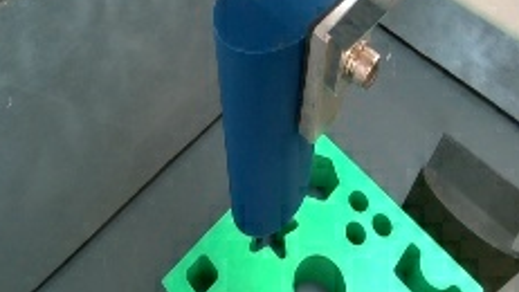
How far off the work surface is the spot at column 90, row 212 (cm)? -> 2.1
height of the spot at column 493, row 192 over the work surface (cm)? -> 2.6
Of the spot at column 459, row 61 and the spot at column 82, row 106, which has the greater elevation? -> spot at column 82, row 106
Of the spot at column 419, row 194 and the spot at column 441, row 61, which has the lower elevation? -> spot at column 441, row 61
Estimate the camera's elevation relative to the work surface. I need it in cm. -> 38.4
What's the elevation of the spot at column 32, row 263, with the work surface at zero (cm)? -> 2.5
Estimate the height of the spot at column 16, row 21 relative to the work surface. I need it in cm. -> 16.0
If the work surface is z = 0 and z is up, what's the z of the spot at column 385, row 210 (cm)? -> 4.9
